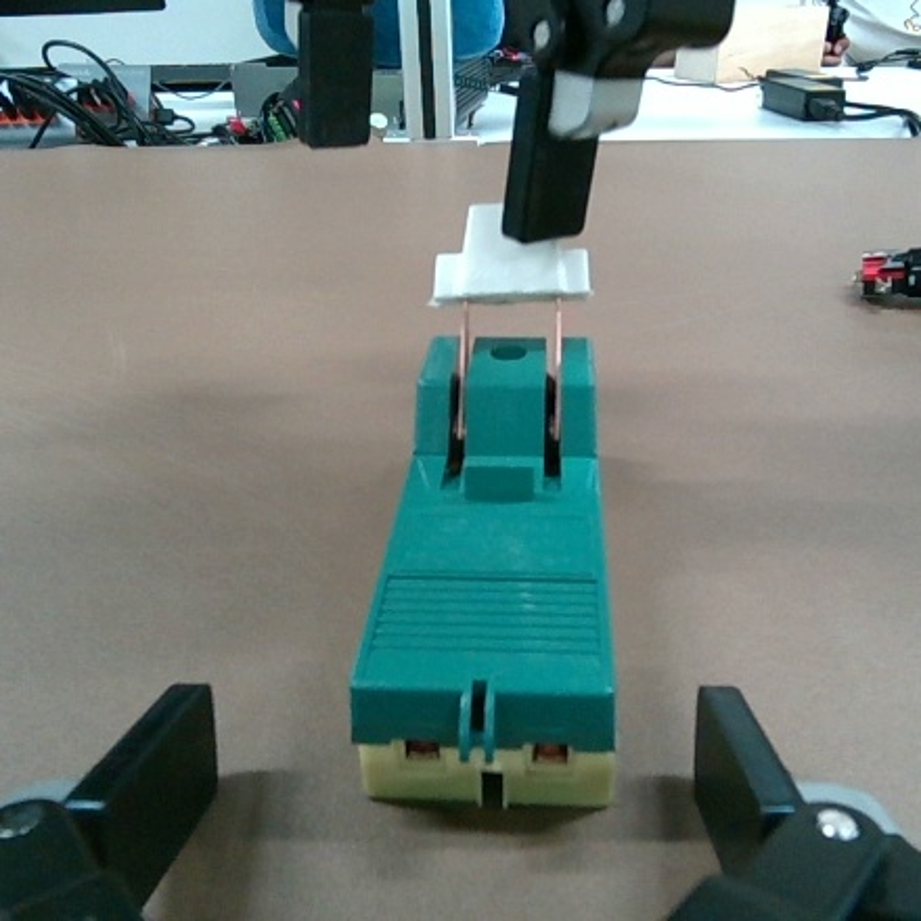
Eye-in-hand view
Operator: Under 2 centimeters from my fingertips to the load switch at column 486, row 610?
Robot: No.
